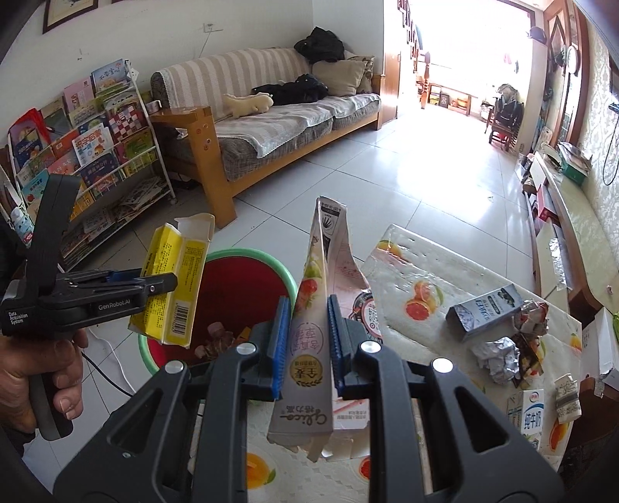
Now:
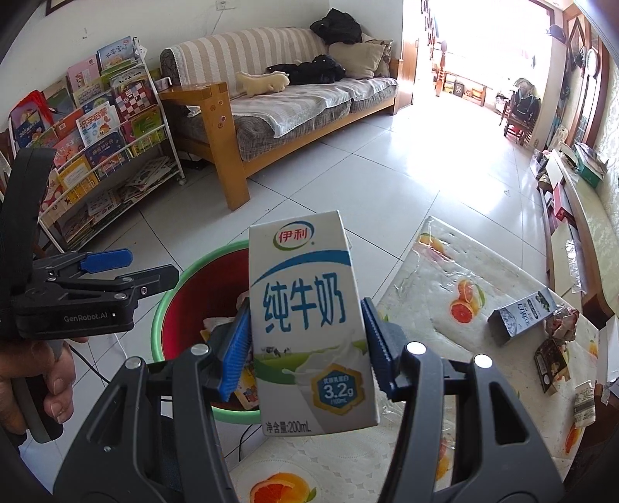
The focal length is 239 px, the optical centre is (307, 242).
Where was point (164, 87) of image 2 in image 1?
[155, 110]
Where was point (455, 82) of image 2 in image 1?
[441, 93]
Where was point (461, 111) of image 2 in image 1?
[446, 121]
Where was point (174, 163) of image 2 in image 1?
[165, 183]
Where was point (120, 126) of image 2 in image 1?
[113, 147]
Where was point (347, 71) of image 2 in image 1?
[330, 89]
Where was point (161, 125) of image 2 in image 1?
[152, 147]
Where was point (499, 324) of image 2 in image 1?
[455, 320]
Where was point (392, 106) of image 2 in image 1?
[375, 122]
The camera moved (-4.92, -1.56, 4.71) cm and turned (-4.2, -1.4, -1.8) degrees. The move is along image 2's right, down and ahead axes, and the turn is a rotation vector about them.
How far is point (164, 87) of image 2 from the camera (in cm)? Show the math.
Match in image 1: (155, 110)
Lens distortion: too large to triangulate
Depth ≈ 92.2 cm
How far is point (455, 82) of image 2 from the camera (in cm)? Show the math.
Match in image 1: (441, 93)
Lens distortion: too large to triangulate
Depth ≈ 311.1 cm
